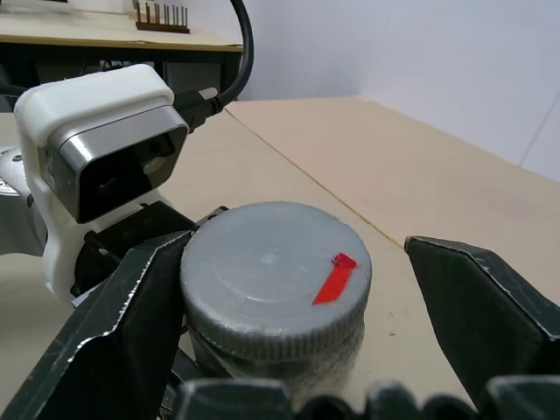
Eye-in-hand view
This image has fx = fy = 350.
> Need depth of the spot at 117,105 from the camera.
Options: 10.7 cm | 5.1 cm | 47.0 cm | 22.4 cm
10.7 cm
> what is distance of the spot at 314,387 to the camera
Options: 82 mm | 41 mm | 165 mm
82 mm
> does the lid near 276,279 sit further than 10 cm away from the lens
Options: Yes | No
No
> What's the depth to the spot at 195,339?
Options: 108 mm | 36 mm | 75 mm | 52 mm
75 mm
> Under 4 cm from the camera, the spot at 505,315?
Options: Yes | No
No
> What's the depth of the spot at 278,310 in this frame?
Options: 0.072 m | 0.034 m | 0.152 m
0.072 m
